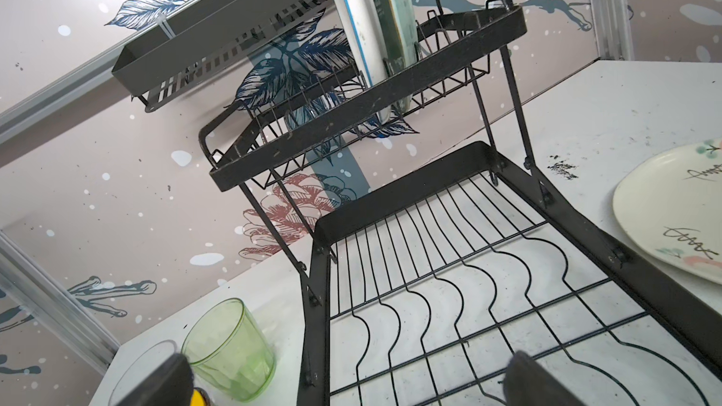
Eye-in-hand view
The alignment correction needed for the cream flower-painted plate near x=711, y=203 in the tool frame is 35 cm right and 7 cm down.
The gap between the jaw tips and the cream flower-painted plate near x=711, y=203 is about 41 cm.
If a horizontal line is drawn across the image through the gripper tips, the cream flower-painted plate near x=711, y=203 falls above it.
